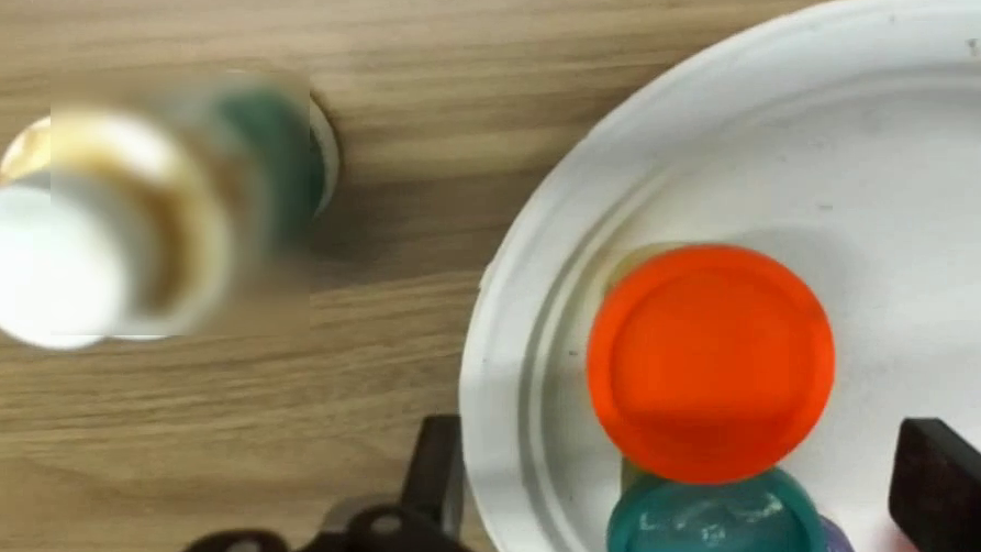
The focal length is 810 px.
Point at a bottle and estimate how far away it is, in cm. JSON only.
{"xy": [166, 187], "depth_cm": 13.2}
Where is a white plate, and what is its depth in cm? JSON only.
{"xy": [951, 140], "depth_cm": 19.6}
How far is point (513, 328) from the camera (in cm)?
20.6
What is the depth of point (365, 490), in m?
0.25
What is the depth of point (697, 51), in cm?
19.5
